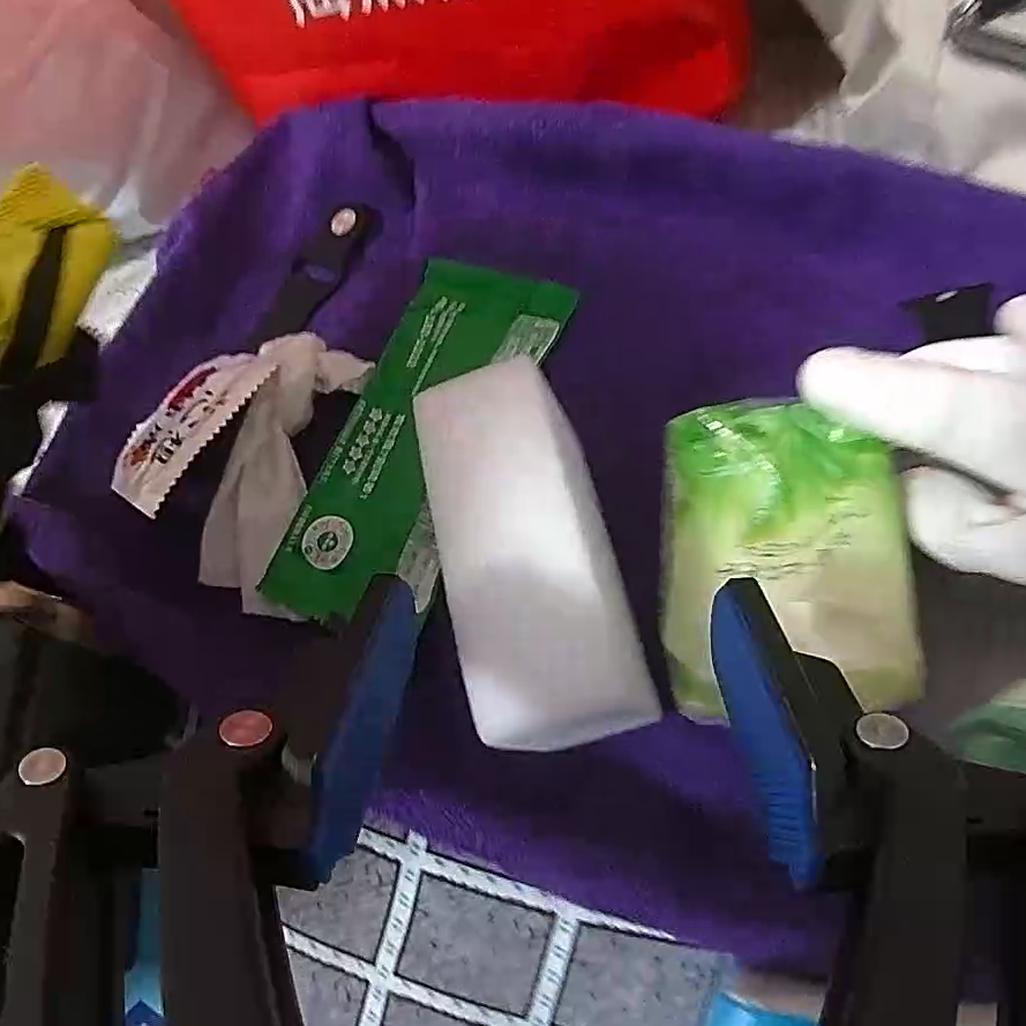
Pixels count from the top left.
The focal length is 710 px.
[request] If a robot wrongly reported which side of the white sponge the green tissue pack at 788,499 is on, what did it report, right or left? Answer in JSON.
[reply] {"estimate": "left"}
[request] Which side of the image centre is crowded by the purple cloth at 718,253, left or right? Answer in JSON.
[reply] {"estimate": "right"}
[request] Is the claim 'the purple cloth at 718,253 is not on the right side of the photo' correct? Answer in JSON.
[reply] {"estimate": "no"}
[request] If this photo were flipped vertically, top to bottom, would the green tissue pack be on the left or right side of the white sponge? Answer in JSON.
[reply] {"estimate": "right"}
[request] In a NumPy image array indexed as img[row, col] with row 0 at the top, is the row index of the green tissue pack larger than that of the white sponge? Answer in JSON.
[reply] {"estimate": "no"}
